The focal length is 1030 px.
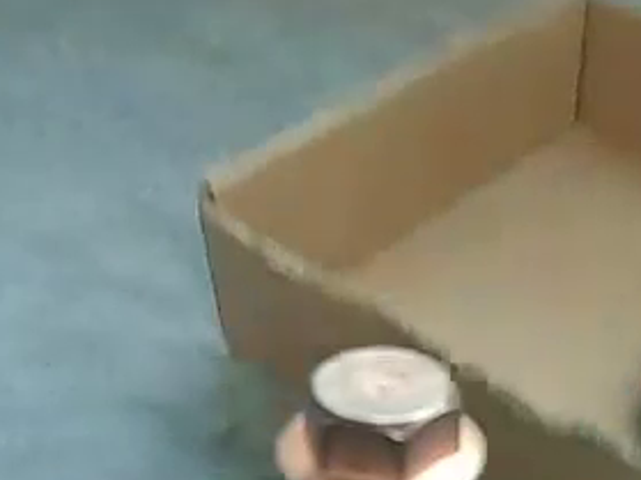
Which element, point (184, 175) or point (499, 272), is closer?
point (499, 272)

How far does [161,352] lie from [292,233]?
0.05m

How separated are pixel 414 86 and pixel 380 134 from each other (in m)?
0.02

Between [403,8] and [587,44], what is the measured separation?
117 mm

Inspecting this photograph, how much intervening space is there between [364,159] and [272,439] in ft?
0.26

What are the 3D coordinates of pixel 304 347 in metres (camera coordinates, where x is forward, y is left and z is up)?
(0.243, 0.004, -0.025)

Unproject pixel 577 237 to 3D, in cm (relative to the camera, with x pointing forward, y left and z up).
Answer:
(30.5, -7.7, 0.1)

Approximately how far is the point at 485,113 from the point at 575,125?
2.04 inches

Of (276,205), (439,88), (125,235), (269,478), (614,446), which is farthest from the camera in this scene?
(125,235)

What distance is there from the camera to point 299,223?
0.891ft

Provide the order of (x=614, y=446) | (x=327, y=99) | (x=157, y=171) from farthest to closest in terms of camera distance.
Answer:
(x=327, y=99), (x=157, y=171), (x=614, y=446)

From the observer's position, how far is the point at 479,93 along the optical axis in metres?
0.30

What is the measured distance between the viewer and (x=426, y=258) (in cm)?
30.1

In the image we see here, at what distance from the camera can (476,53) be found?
0.30 meters

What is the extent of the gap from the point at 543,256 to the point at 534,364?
0.149 feet

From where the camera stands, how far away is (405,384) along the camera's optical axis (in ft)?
0.34

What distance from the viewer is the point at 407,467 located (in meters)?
0.10

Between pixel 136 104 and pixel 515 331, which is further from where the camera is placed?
pixel 136 104

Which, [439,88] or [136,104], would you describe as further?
[136,104]

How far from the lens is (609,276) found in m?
0.29

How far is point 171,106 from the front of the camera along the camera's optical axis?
0.38 meters

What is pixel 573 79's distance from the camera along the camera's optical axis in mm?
338

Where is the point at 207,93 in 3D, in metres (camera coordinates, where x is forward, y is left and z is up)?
(0.382, 0.039, 0.051)
